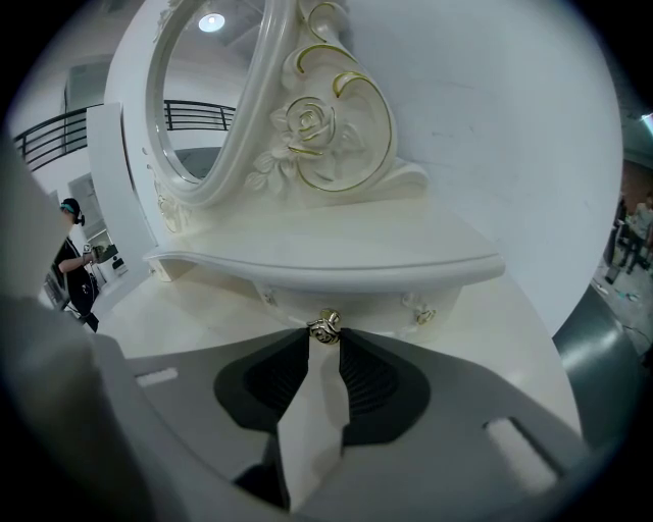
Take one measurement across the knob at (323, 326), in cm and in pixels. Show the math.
Physical size ≈ 2.3 cm
Opposite edges: (308, 326), (340, 326)
Size in pixels = 340 - 308 = 32 px
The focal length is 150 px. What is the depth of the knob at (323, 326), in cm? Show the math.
Depth = focal length * physical size / size in pixels = 150 * 2.3 / 32 = 10.8 cm
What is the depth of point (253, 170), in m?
0.194
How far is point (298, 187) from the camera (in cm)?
18.7
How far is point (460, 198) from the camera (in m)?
0.138
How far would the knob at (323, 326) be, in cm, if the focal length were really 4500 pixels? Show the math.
Depth = focal length * physical size / size in pixels = 4500 * 2.3 / 32 = 323.4 cm
